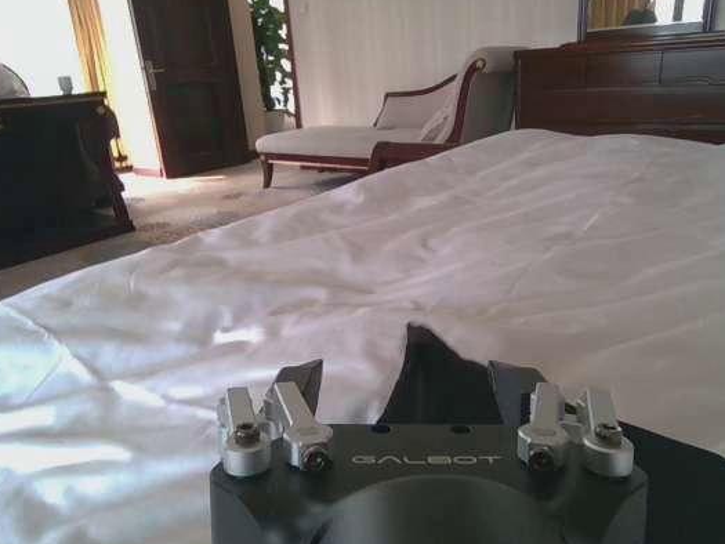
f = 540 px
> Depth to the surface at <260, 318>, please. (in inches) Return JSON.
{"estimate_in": 21.7}
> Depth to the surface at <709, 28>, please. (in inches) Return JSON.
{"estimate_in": 107.4}
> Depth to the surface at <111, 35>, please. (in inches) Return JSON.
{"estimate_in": 171.4}
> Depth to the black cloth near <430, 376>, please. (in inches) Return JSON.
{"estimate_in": 16.4}
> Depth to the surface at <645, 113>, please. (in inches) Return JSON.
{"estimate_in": 105.1}
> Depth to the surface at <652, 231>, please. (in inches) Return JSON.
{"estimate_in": 27.0}
